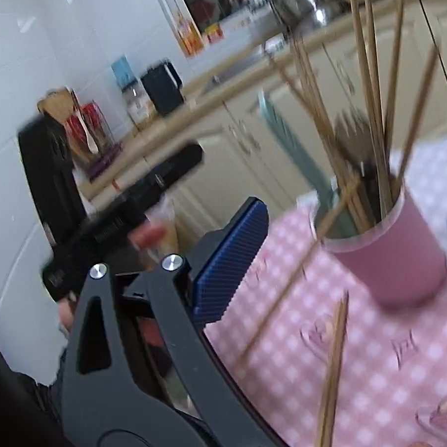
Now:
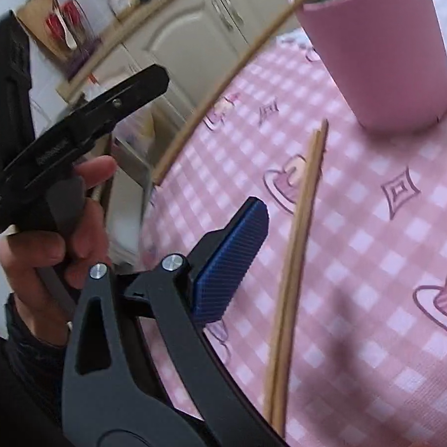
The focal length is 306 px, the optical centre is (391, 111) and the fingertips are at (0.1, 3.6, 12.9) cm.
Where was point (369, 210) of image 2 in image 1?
[383, 361]
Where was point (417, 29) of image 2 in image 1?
[412, 243]
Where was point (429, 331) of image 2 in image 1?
[426, 437]
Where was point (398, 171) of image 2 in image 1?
[403, 333]
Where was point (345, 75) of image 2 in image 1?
[360, 279]
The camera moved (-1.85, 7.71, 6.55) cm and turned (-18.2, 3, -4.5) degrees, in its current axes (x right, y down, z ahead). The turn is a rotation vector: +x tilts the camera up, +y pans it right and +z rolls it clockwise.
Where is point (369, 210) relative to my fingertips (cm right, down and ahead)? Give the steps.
Same point in image 1: (383, 361)
Lens distortion: too large to triangulate
Estimated depth ≈ 18.2 cm
Right of the camera ≈ -1.3 cm
Down from the camera ≈ 6.2 cm
Offset = (right, down, depth) − fingertips = (-1.3, 6.2, 18.2) − (0.1, 3.6, 12.9) = (-1.4, 2.6, 5.3) cm
Would the fingertips close on that exact spot? no
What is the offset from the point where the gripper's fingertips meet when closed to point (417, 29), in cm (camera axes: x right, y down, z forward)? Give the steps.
Same point in image 1: (412, 243)
Lens distortion: too large to triangulate
Estimated depth ≈ 16.5 cm
Right of the camera = (x − centre x) × depth ÷ focal length = (417 − 391) × 16.5 ÷ 306 = 1.4 cm
Down from the camera = (y − centre y) × depth ÷ focal length = (29 − 111) × 16.5 ÷ 306 = -4.4 cm
Offset = (right, down, depth) − fingertips = (1.4, -4.4, 16.5) − (0.1, 3.6, 12.9) = (1.3, -8.0, 3.6) cm
Would the fingertips close on that exact spot? no
